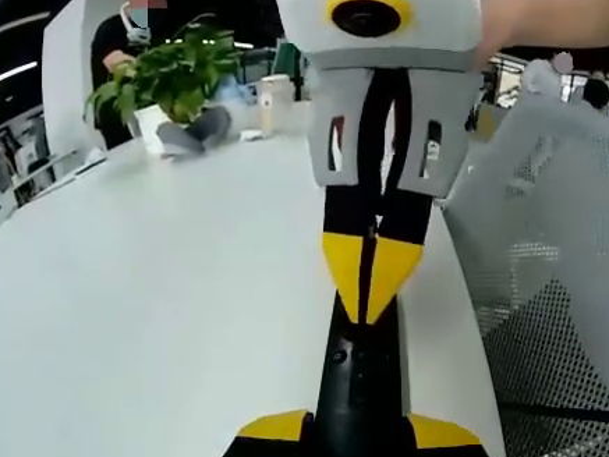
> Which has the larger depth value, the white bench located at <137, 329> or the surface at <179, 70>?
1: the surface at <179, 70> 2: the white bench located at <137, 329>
1: the surface at <179, 70>
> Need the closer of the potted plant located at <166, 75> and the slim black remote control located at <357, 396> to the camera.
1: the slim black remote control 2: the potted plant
1: the slim black remote control
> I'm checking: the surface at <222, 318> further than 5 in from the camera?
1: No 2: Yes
2: Yes
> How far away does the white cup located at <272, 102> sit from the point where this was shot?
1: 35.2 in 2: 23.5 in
2: 23.5 in
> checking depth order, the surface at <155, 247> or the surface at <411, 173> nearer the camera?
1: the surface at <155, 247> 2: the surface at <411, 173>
2: the surface at <411, 173>
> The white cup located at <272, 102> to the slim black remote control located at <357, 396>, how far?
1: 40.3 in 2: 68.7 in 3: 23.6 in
3: 23.6 in
